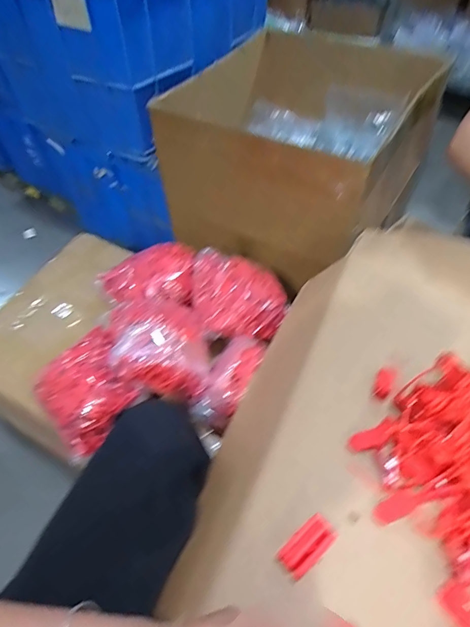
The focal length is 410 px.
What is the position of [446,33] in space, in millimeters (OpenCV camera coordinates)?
(944, -1247, 1814)

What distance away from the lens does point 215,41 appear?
1.029m

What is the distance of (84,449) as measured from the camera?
0.672 meters

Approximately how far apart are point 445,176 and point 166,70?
4.081 feet

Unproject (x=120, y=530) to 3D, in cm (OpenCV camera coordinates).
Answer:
(-14.0, 26.4, 49.6)

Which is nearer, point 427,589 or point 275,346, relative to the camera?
point 427,589

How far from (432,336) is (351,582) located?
13.64 inches

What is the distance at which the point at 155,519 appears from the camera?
1.672ft

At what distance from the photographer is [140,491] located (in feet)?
1.687

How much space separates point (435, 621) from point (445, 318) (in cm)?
38.7

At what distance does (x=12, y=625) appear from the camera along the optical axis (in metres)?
0.328

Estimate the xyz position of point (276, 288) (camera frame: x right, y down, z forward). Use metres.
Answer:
(0.084, -0.050, 0.820)

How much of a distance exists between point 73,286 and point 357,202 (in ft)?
2.168

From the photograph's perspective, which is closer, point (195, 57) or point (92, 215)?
point (195, 57)

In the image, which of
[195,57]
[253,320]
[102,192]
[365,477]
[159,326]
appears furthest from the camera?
[102,192]

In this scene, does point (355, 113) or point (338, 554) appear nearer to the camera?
point (338, 554)

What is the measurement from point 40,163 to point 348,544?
64.96 inches

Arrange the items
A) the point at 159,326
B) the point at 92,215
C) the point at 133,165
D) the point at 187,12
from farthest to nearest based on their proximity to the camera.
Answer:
1. the point at 92,215
2. the point at 133,165
3. the point at 187,12
4. the point at 159,326

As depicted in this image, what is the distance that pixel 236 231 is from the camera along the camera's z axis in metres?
1.259

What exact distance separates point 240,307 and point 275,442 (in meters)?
0.327

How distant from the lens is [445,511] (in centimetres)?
45.8

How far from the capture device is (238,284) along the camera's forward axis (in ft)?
2.613

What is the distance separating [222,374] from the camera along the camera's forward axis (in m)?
0.713
